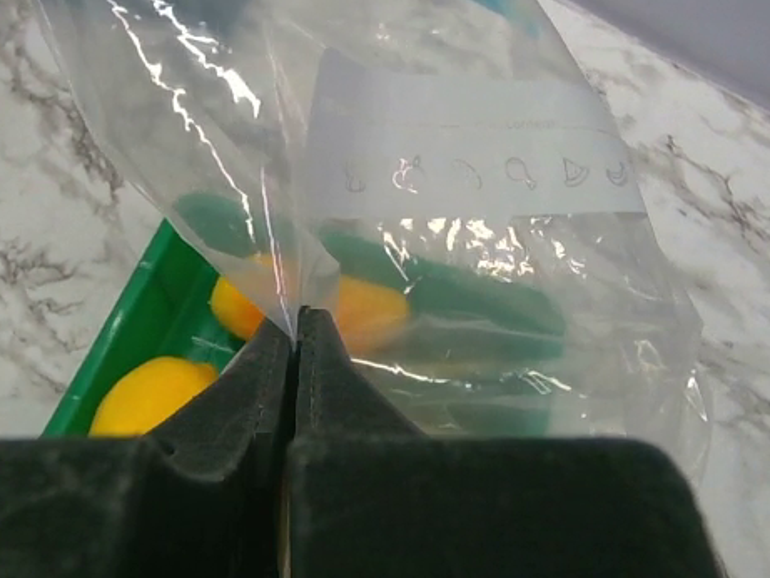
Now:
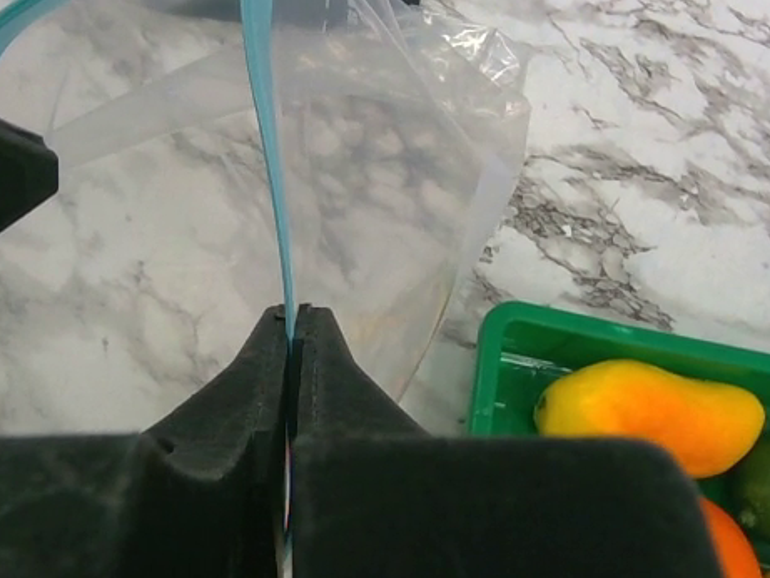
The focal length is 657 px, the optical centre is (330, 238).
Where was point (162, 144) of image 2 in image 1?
[3, 86]
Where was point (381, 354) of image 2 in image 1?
[121, 253]
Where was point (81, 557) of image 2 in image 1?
on the gripper
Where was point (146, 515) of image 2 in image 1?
on the gripper
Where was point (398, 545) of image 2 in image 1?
on the gripper
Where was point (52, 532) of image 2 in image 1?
on the gripper
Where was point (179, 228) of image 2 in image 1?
out of view
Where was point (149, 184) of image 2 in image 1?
out of view
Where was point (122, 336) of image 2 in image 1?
out of view
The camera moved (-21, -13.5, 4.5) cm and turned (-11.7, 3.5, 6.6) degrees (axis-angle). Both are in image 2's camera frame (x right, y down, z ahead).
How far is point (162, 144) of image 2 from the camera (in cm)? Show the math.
In image 1: (3, 86)
Lens distortion: small
With the camera's turn undone = (3, 86) rotated by (11.7, -3.5, -6.6) degrees = (-99, -26)
Parallax in x = -99 − 162 = -261 px
Pixels from centre = -99 − 330 = -429 px
Depth = (focal length × move right − pixels from centre × move ahead) ÷ parallax = (657 × (-21) − (-429) × 4.5) ÷ (-261) = (-13797 − (-1930.5)) ÷ (-261) = -11866.5 ÷ (-261) = 45.5 cm
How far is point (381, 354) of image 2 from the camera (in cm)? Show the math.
In image 1: (121, 253)
Lens distortion: small
With the camera's turn undone = (121, 253) rotated by (11.7, -3.5, -6.6) degrees = (68, 144)
Parallax in x = 68 − 381 = -313 px
Pixels from centre = 68 − 330 = -262 px
Depth = (focal length × move right − pixels from centre × move ahead) ÷ parallax = (657 × (-21) − (-262) × 4.5) ÷ (-313) = (-13797 − (-1179)) ÷ (-313) = -12618 ÷ (-313) = 40.3 cm
